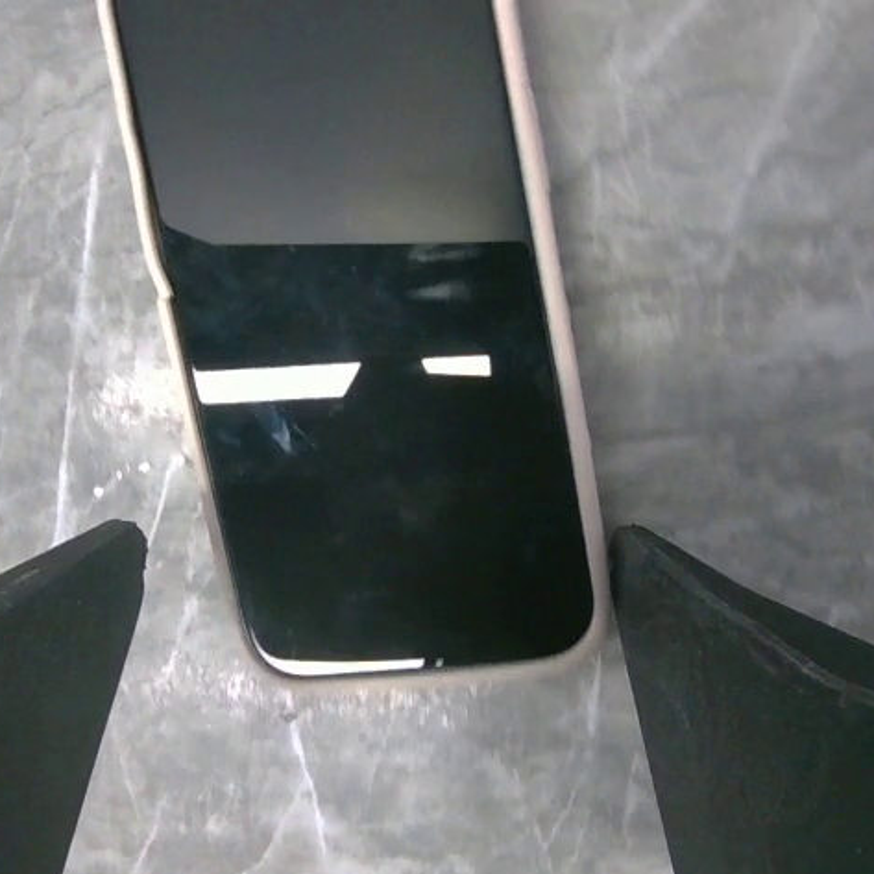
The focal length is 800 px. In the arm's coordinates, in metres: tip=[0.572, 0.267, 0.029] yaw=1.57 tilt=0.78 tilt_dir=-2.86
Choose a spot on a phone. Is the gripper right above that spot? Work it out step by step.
Phone: at (331, 133)
Going straight down, the gripper lands at: (377, 535)
Gap right in the picture ≈ -0.009 m
Gap up in the picture ≈ 0.074 m
Picture right, in the arm's axes = (cos(yaw), sin(yaw)) = (cos(1.57), sin(1.57)) = (0.001, 1.000)
Picture up, in the arm's axes = (-sin(yaw), cos(yaw)) = (-1.000, 0.001)
Move = gap right * picture right + gap up * picture up = -0.009 * (0.001, 1.000) + 0.074 * (-1.000, 0.001) = (-0.074, -0.009) m
Target = tip + move = (0.572, 0.267) + (-0.074, -0.009) = (0.498, 0.258) m
Length of the move = sqrt((-0.074)^2 + (-0.009)^2) = 0.075 m
Lined up (within 0.02 m)? 0.075 >= 0.02, so no
